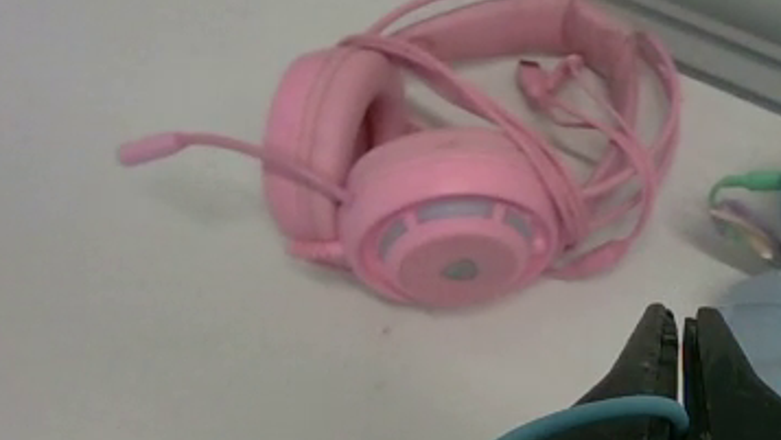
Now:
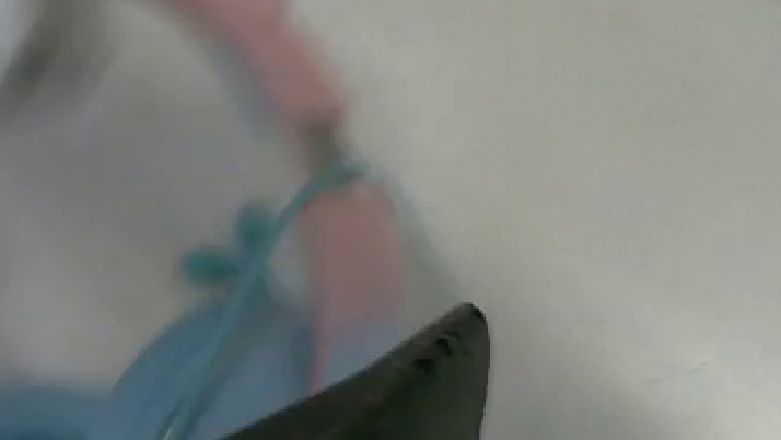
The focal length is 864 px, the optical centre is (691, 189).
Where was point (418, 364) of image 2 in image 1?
on the gripper
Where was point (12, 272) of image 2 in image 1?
out of view
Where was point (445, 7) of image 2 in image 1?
out of view
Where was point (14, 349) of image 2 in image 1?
out of view
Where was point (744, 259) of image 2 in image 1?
out of view
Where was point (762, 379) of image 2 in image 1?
out of view
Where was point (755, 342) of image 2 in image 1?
out of view
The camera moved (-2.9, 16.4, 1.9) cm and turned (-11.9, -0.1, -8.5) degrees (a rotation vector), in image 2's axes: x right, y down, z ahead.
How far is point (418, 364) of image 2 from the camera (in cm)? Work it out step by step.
In image 1: it moves with the camera, so can't triangulate
Estimated depth ~ 11.1 cm
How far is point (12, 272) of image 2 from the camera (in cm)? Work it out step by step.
In image 1: out of view, so can't triangulate
Estimated depth ~ 34.3 cm
